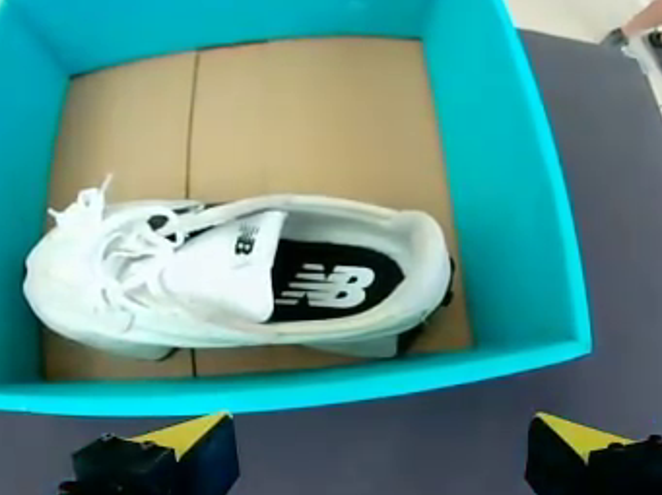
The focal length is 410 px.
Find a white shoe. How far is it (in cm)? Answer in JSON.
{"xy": [241, 280], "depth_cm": 18.3}
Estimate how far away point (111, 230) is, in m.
0.20
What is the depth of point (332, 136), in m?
0.32
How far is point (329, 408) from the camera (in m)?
0.28
